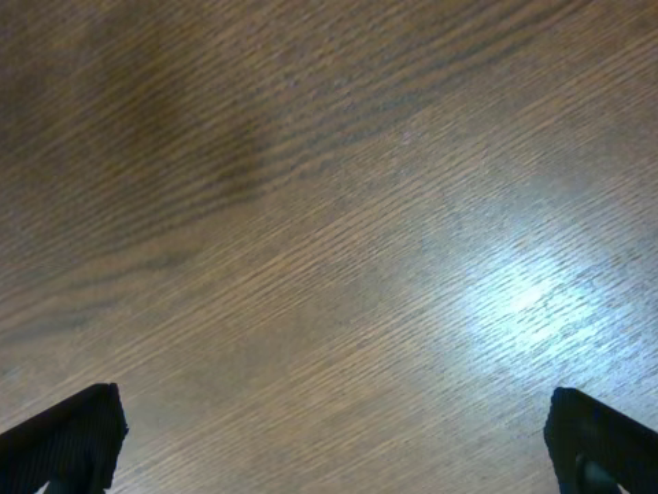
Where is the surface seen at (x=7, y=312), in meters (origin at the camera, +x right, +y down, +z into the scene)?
(-0.139, 0.028, 0.191)

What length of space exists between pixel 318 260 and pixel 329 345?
0.130 ft

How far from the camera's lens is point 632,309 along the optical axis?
203mm

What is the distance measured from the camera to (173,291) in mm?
192

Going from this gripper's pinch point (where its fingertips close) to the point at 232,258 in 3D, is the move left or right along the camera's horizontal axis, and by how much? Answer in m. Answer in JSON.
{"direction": "left", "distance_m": 0.041}

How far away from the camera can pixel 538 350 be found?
206 mm

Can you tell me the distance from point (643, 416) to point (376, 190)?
174mm

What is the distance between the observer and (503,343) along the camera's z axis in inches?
8.04

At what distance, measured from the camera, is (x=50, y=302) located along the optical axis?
19.1 cm

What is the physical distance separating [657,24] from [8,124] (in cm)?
26.4

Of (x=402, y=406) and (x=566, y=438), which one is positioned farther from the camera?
(x=402, y=406)

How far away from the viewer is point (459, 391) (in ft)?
0.68

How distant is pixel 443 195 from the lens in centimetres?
18.9

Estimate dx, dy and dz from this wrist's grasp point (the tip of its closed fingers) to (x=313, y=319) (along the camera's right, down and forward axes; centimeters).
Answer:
(-0.7, -0.3, 10.3)

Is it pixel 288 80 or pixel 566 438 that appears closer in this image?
pixel 566 438

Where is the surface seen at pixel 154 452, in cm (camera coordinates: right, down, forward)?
(-8.2, 9.6, 20.8)

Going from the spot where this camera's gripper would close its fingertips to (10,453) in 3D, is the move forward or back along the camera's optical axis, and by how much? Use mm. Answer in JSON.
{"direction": "back", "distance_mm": 30}

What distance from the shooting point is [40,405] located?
0.20 meters

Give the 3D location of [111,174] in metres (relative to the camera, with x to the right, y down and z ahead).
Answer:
(-0.089, -0.029, 0.181)

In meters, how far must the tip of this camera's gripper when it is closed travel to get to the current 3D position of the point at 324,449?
0.13

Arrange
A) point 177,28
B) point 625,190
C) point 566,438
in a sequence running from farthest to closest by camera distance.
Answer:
point 625,190 → point 177,28 → point 566,438

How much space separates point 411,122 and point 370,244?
0.175ft

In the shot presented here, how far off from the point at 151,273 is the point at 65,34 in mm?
99

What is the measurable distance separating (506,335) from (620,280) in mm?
57

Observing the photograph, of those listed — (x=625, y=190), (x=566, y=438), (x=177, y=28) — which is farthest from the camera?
(x=625, y=190)

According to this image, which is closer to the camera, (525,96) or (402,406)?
(525,96)

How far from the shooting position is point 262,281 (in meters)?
0.19
